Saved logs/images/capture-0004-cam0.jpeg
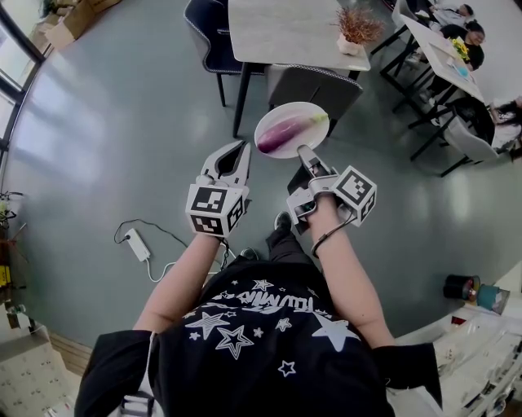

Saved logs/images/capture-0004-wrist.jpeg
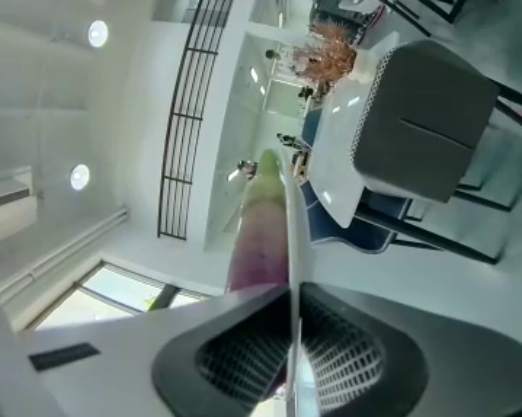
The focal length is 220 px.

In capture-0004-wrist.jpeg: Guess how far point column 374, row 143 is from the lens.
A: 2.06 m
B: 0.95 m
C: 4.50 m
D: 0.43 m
D
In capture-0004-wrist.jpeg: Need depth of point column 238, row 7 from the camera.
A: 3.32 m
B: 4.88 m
A
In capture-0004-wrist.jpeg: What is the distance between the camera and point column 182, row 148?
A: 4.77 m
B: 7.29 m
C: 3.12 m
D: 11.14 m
A
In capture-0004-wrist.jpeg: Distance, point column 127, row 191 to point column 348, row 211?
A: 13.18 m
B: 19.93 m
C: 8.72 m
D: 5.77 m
D
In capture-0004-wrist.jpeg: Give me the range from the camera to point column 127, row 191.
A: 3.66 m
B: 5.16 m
B
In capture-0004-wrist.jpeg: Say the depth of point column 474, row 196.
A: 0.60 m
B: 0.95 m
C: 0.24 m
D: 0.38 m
A
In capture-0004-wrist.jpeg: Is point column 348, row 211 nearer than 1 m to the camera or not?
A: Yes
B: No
A
